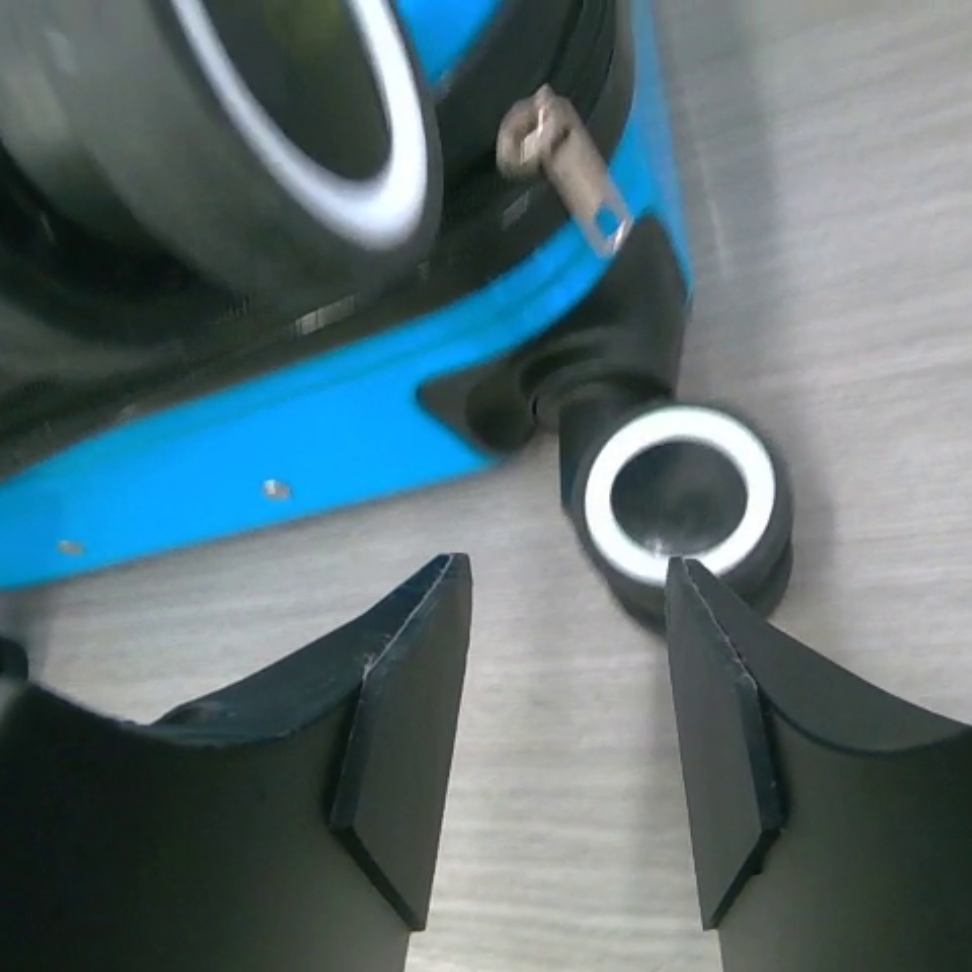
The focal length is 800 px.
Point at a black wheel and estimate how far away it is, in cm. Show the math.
Pixel: (681, 480)
Endpoints: (576, 527), (792, 495)
Size in pixels = √((792 - 576)² + (527 - 495)²) = 218 px
Real size ≈ 5.3 cm
Depth = focal length × real size / size in pixels = 800 × 5.3 / 218 = 19.4 cm
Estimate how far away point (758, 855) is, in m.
0.077
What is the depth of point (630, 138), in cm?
19.1
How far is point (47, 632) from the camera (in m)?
0.342
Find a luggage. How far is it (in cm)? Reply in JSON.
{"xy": [280, 355], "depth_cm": 17.8}
